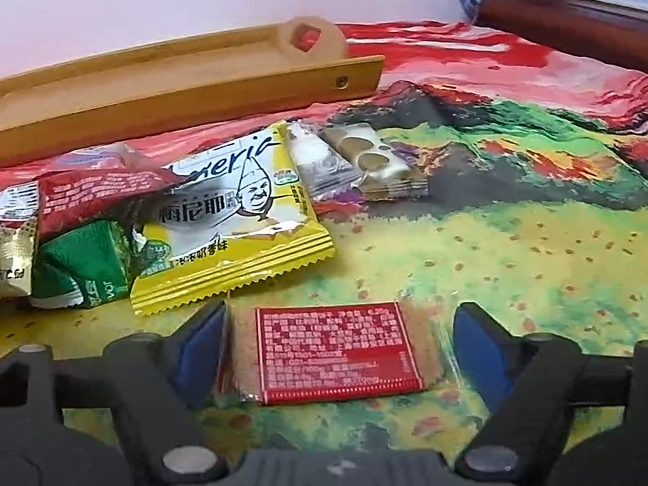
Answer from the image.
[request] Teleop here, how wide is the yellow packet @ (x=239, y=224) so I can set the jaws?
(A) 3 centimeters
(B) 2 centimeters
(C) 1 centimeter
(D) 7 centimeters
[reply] D
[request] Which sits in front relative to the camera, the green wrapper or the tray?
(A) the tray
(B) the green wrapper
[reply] B
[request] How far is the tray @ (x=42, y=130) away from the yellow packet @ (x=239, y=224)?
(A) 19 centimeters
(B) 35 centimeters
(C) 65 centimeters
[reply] A
